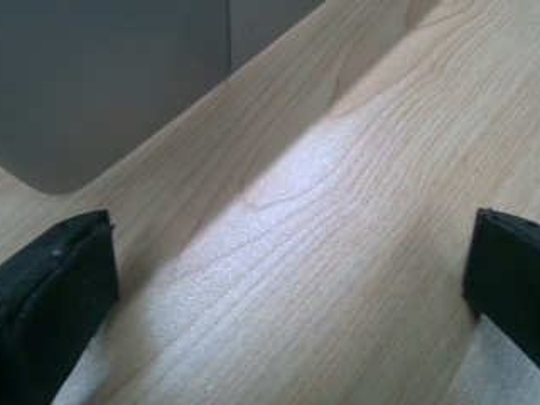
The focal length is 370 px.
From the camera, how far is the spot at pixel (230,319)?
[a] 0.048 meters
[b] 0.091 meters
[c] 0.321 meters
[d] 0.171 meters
b
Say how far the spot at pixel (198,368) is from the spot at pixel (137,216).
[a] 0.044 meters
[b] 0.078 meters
a
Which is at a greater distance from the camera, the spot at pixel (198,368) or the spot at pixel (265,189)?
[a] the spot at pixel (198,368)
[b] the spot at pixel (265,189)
b
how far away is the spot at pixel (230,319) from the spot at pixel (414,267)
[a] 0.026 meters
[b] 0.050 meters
b
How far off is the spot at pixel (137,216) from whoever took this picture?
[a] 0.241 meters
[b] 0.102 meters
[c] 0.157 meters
b
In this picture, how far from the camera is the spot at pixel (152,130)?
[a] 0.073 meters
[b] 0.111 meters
b
